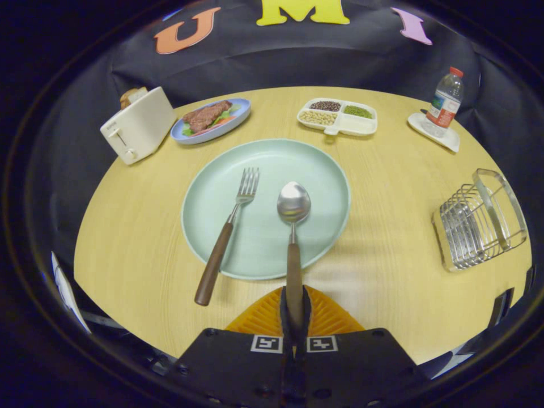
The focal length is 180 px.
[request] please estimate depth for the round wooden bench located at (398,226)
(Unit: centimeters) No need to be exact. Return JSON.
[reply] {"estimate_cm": 18}
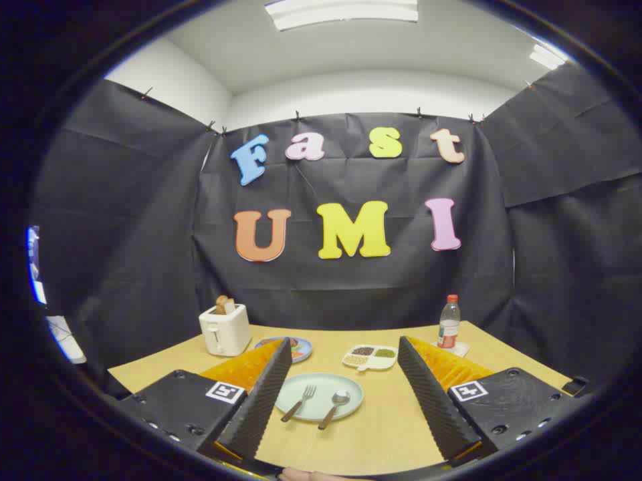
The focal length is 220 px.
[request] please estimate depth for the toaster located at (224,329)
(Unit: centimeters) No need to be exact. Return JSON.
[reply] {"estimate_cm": 54}
